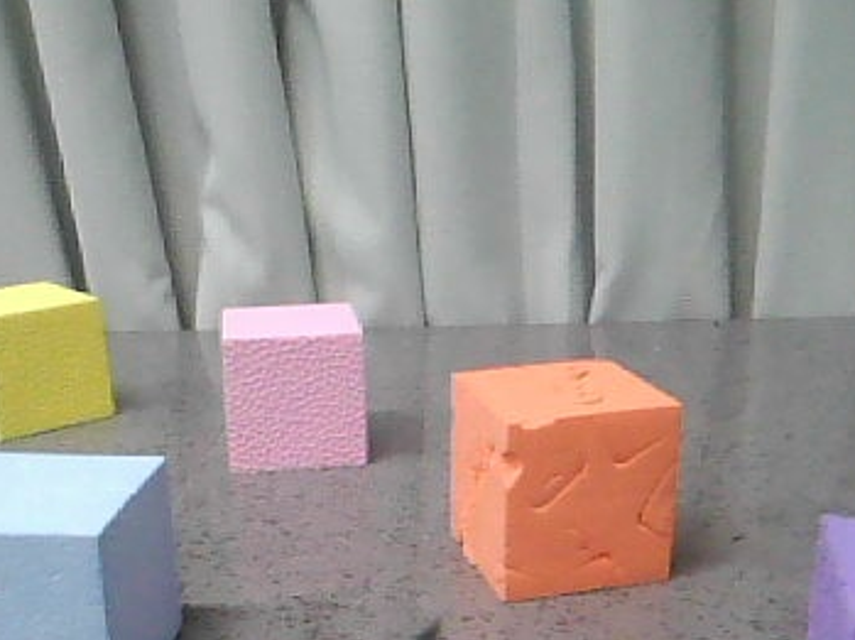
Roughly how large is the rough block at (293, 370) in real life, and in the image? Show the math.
Real span ≈ 7.2 cm
Edges: (291, 307), (298, 466)
Span in the image = √((298 - 291)² + (466 - 307)²) = 159 px
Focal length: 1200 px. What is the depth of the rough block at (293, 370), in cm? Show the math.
Distance = focal length · real span / span in the image = 1200 · 7.2 / 159 = 54.3 cm
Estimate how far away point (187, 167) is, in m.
0.765
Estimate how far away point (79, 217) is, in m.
0.759
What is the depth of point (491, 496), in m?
0.396
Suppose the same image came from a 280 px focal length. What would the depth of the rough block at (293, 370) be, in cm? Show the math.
Distance = focal length · real span / span in the image = 280 · 7.2 / 159 = 12.7 cm
